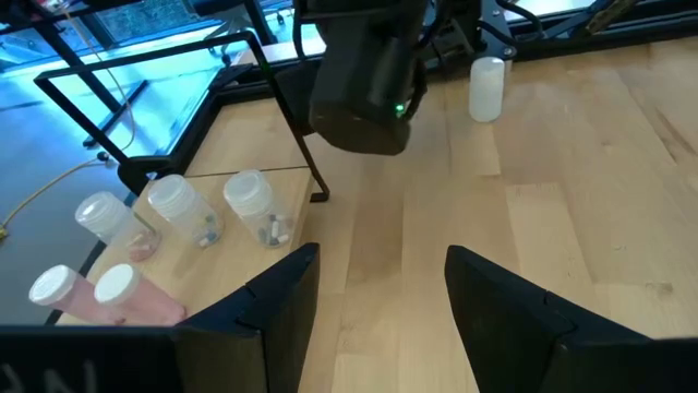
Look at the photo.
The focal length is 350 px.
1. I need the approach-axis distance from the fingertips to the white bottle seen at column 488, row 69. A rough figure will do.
27 cm along the approach axis.
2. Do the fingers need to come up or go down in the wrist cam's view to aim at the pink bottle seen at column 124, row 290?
In the picture, down.
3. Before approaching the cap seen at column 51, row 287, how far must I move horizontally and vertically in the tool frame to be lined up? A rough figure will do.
In gripper coordinates, pointing the fingers straight at the cap seen at column 51, row 287 calls for a shift of 21 cm left and 8 cm down.
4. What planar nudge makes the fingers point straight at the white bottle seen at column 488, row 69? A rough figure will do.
Move the gripper 12 cm right and 6 cm up.
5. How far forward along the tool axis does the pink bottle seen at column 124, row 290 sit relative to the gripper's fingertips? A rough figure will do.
I'd say 9 cm.
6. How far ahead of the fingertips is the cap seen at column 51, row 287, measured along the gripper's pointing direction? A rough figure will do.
Estimated 10 cm.
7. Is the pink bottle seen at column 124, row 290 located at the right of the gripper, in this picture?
No
